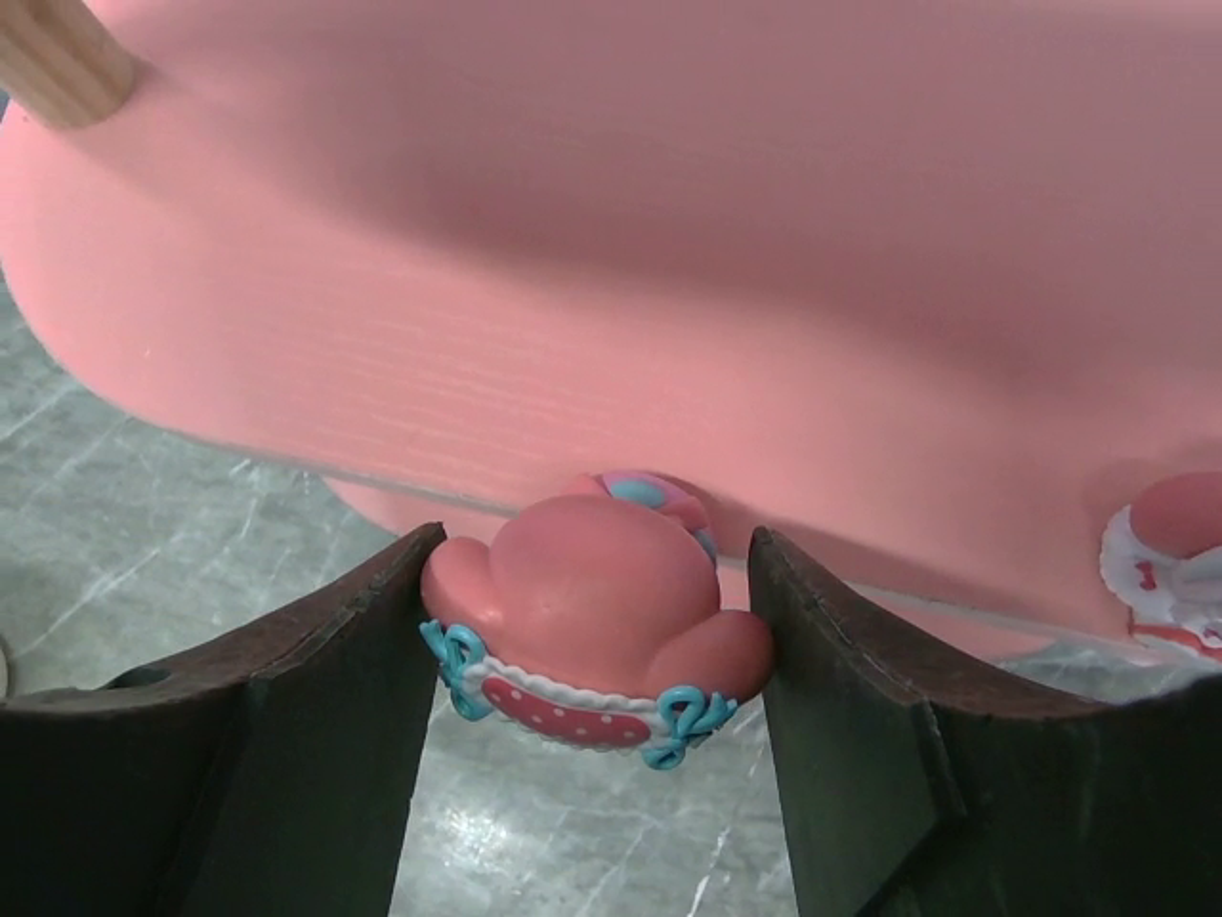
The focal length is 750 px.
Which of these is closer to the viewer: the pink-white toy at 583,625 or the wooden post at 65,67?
the pink-white toy
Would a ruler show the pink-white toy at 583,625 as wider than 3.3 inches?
no
